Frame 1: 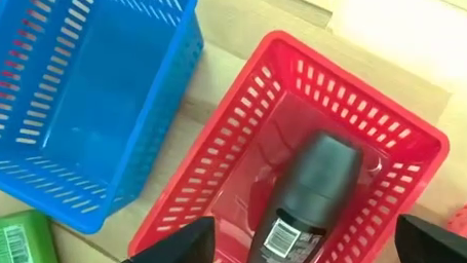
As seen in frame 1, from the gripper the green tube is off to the left.
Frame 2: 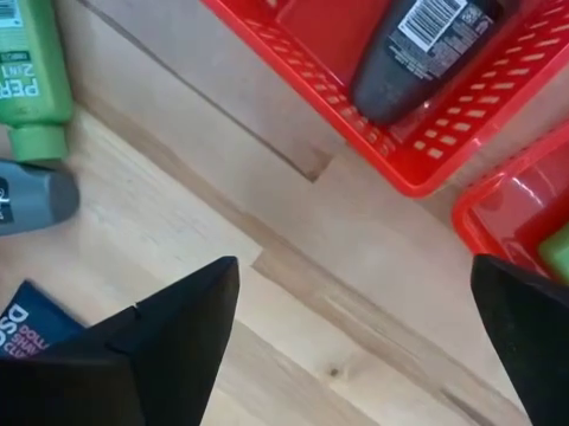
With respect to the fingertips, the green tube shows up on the left side of the frame.
